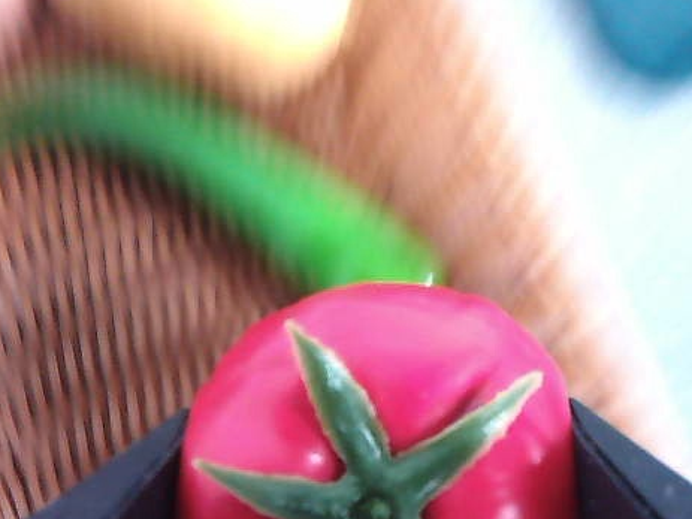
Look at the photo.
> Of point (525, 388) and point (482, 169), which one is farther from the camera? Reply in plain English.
Point (482, 169), by depth.
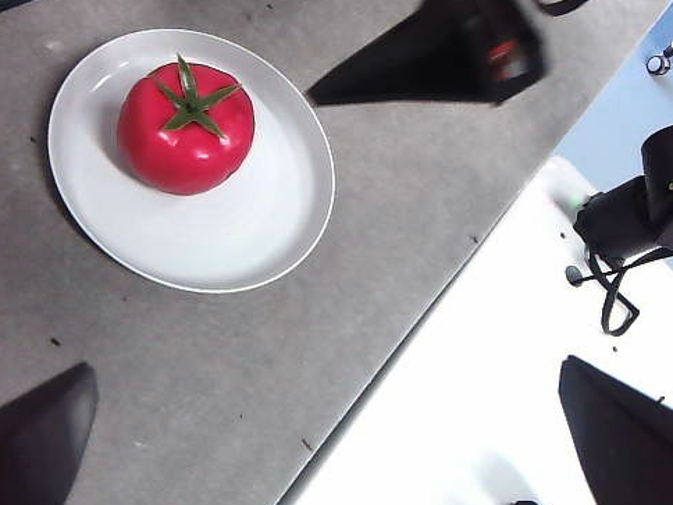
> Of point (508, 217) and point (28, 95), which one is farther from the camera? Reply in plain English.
Point (508, 217), by depth.
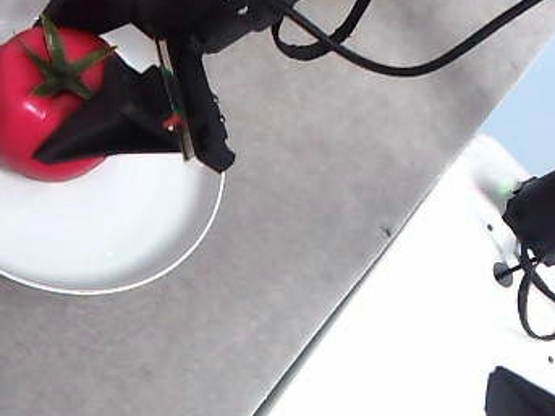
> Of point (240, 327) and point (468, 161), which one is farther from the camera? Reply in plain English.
Point (468, 161), by depth.
